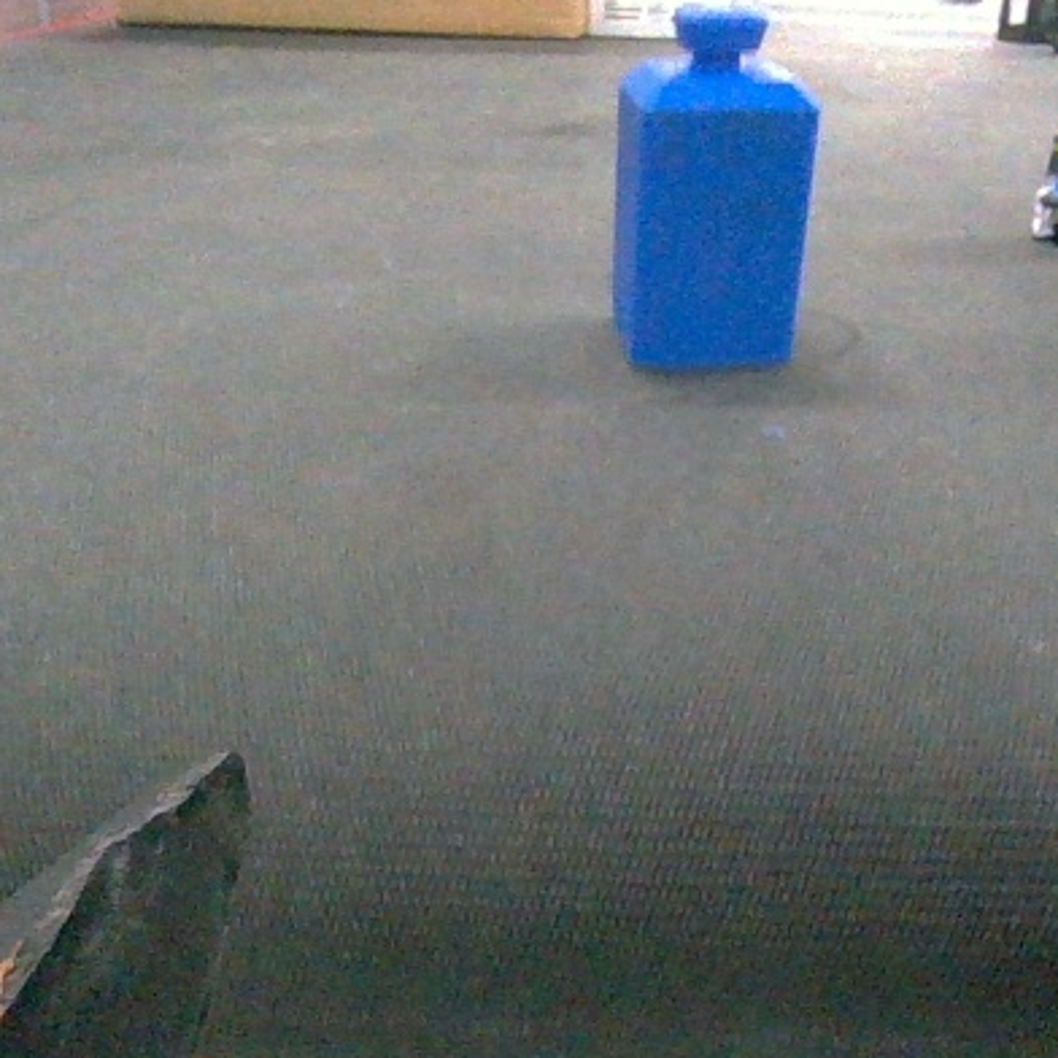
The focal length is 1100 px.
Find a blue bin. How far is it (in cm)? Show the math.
Position in the image: (719, 125)
Edge pixels: (710, 367), (721, 8)
Apparent span = √((721 − 710)² + (367 − 8)²) = 359 px
Physical span ≈ 9.0 cm
Distance from the camera = focal length × physical span / apparent span = 1100 × 9.0 / 359 = 27.6 cm
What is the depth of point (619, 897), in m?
0.171
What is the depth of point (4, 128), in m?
0.607
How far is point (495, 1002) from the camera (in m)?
0.171
